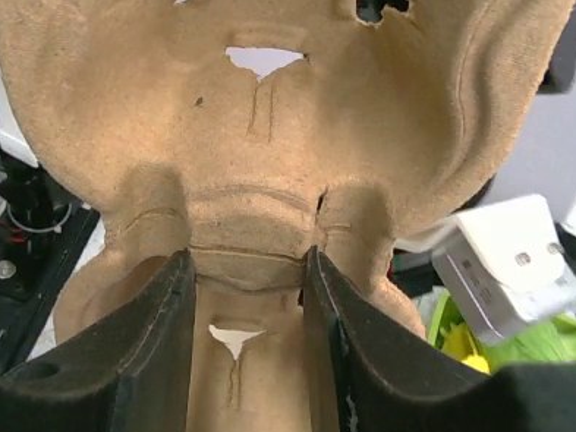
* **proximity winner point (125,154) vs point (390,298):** point (125,154)
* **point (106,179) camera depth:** 129 millimetres
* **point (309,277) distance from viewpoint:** 127 millimetres
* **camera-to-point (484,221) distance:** 219 millimetres
